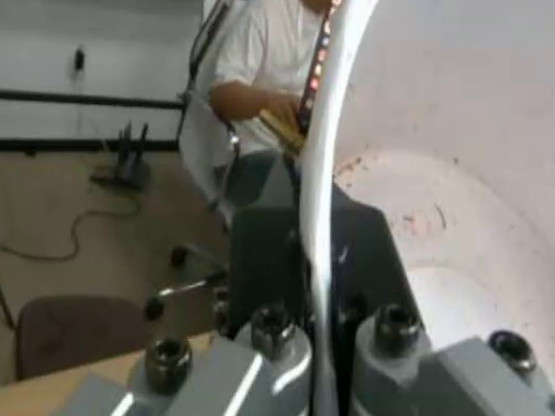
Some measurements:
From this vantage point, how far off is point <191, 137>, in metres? Point <191, 137> sits about 2.00 metres away.
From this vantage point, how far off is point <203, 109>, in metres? Point <203, 109> sits about 1.93 metres away.
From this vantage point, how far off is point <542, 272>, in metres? Point <542, 272> sits about 0.23 metres away.
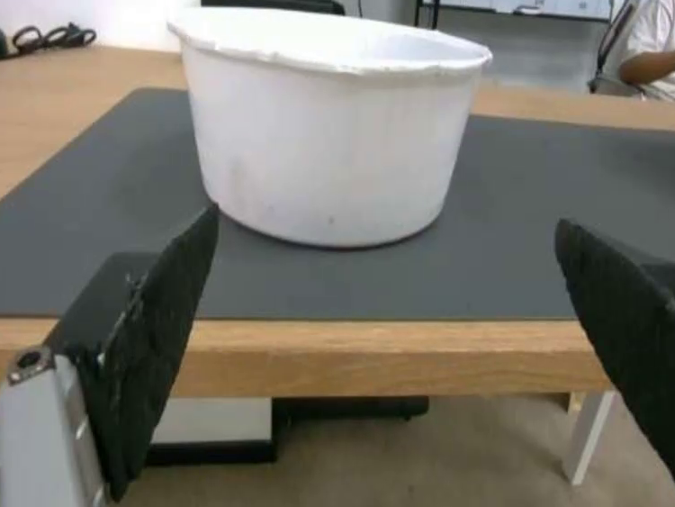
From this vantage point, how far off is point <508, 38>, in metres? Point <508, 38> sits about 3.00 metres away.
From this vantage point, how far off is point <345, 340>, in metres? Point <345, 340> sits about 0.23 metres away.
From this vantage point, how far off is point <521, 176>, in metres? Point <521, 176> sits about 0.44 metres away.
